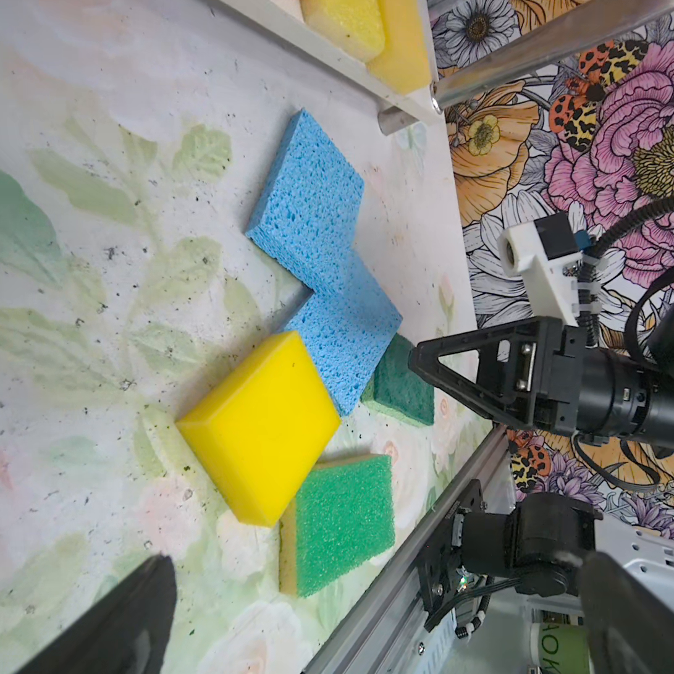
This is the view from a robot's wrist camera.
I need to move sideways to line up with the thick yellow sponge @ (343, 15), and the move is 2.3 centimetres left.
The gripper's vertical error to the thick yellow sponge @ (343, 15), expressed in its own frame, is 14.0 centimetres up.
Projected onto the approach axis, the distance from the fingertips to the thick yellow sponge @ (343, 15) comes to 24.1 centimetres.
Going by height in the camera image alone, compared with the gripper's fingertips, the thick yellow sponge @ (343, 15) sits higher.
